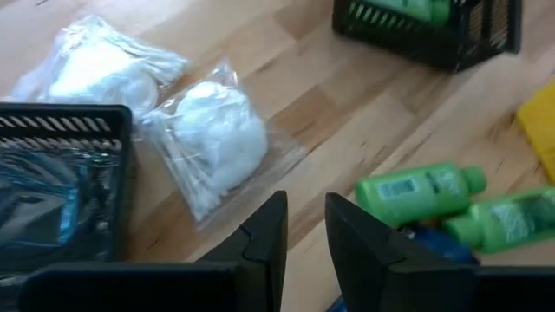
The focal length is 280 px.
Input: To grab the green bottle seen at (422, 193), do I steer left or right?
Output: Right
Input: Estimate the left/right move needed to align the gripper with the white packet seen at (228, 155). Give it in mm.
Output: Left 46 mm
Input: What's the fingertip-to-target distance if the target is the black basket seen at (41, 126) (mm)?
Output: 174 mm
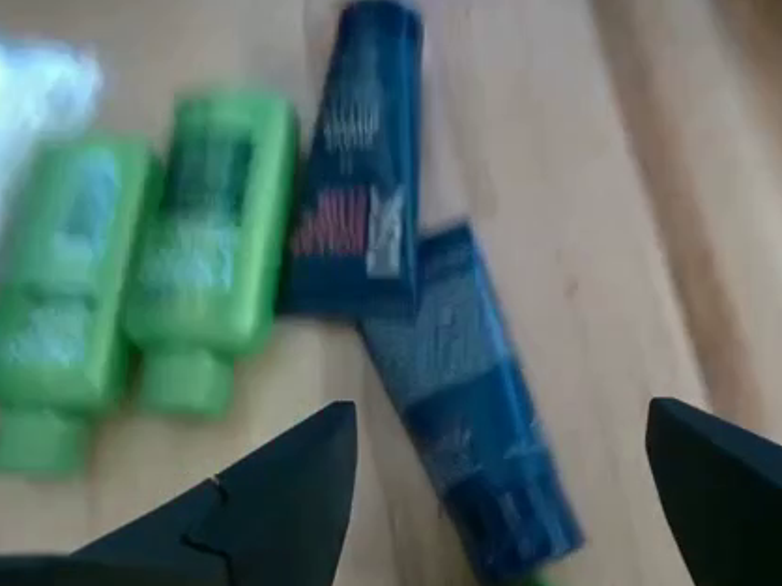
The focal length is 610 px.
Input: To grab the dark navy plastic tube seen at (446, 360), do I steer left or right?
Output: Left
